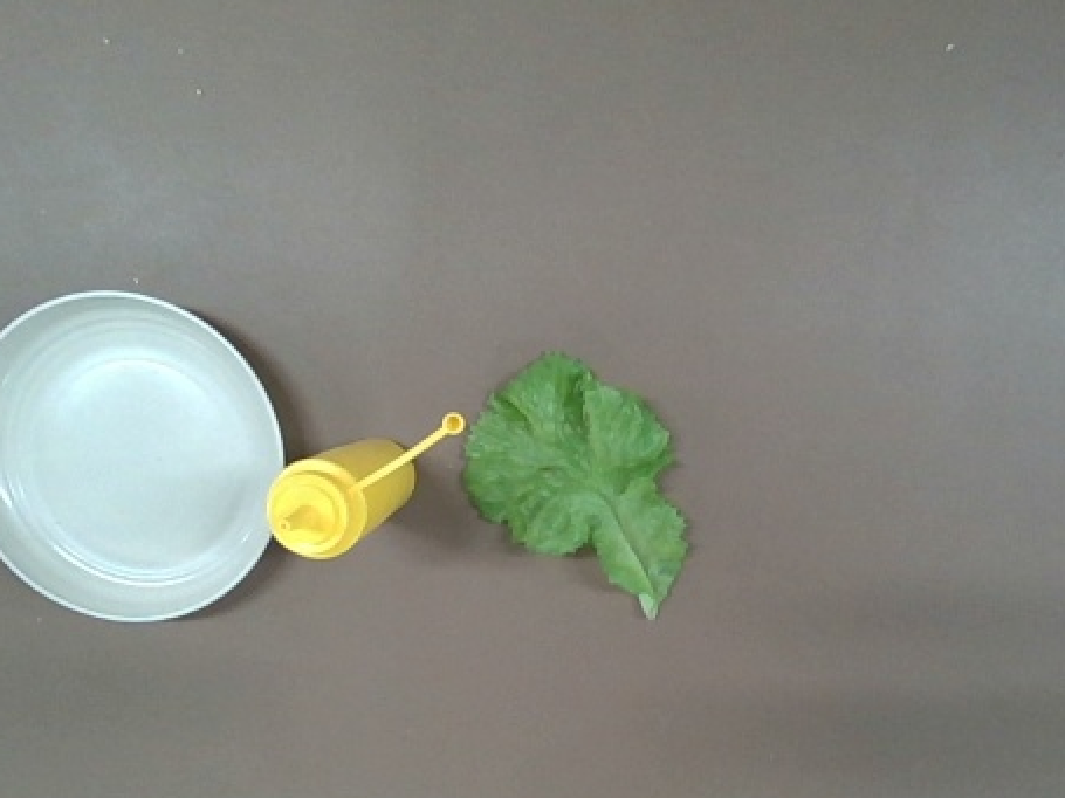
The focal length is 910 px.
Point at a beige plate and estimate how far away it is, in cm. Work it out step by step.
Pixel: (17, 466)
Edges: (87, 614), (147, 297)
Span in the image = √((147 − 87)² + (614 − 297)²) = 323 px
True span ≈ 19.8 cm
Depth = focal length × true span ÷ span in the image = 910 × 19.8 ÷ 323 = 55.8 cm
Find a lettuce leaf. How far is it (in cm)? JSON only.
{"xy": [579, 476], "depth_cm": 54.7}
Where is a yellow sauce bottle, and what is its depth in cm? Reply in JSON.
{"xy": [345, 497], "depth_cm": 41.3}
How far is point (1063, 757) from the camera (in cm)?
58.8
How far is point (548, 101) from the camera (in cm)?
51.9
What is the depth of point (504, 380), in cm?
54.9
